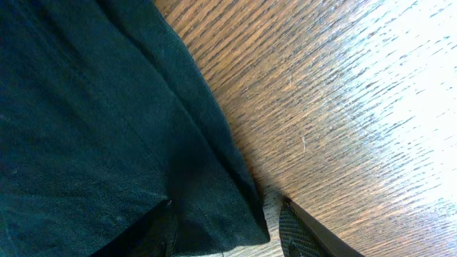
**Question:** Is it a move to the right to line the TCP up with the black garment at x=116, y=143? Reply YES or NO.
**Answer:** NO.

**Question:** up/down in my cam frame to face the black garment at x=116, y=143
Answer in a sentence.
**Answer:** In the wrist camera frame, the gripper points at the black garment at x=116, y=143 by going up.

